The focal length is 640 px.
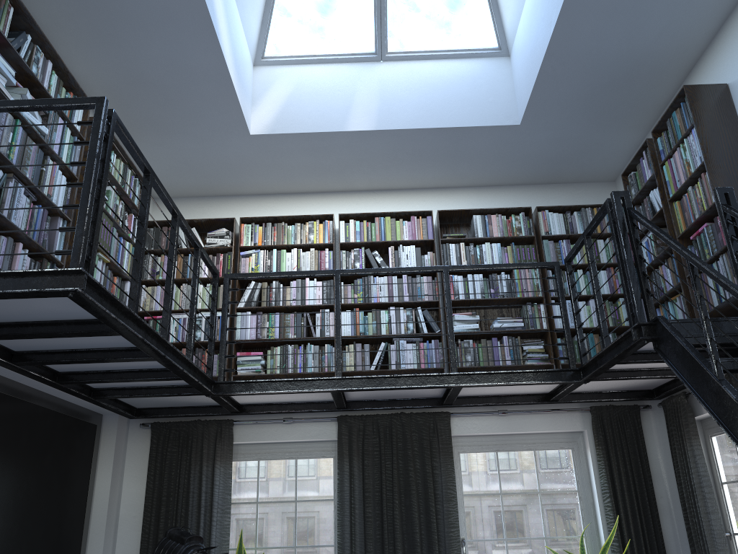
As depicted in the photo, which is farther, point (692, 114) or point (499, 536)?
point (499, 536)

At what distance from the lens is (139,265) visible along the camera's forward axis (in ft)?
10.5

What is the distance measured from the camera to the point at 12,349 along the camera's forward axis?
3.54m

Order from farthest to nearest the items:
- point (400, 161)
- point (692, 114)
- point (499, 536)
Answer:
1. point (400, 161)
2. point (499, 536)
3. point (692, 114)

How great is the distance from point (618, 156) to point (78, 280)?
15.8ft

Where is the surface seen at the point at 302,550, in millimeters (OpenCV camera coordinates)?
(-535, 2400, 5125)

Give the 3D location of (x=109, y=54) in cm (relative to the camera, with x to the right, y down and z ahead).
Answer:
(-175, -133, 432)

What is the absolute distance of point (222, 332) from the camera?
472 cm

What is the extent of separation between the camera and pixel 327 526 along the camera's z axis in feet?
17.0

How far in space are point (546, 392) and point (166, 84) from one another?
12.6 ft

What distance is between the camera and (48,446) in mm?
4277

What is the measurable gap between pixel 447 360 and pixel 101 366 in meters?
2.74

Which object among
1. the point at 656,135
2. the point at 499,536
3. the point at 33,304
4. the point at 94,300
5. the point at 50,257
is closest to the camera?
the point at 94,300

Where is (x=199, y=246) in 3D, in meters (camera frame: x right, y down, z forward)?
(-1.15, -0.03, 4.33)

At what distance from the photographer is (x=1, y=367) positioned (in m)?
3.58

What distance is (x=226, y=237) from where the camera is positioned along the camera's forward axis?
5.76 m

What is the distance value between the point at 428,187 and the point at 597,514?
126 inches

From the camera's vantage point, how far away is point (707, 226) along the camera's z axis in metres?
4.08

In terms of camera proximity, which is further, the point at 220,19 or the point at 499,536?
the point at 499,536

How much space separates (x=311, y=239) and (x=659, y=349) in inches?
124

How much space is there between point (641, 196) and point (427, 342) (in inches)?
81.4

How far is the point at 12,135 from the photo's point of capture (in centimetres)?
329

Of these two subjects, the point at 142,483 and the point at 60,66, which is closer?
the point at 60,66
